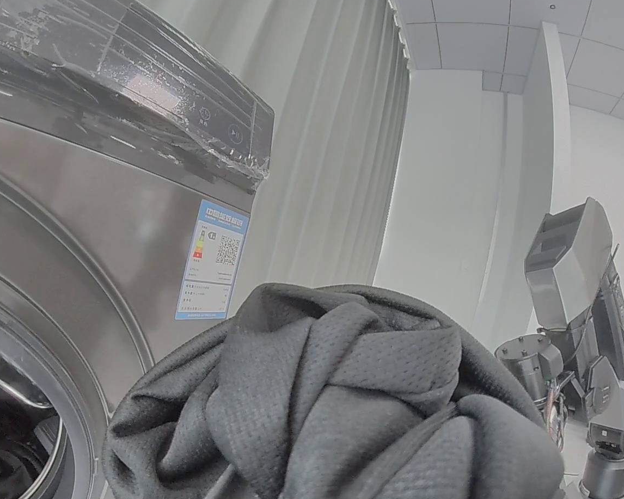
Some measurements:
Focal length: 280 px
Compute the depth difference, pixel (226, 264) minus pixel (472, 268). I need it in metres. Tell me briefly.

Roughly -1.98 m.

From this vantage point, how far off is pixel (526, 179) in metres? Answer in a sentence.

It's 2.15 m away.

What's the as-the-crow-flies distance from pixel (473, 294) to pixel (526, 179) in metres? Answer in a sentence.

It's about 1.13 m.

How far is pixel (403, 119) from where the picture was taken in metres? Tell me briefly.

Roughly 2.50 m from the viewpoint.

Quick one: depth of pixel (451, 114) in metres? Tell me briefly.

Roughly 2.45 m from the viewpoint.

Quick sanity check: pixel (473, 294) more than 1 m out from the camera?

Yes

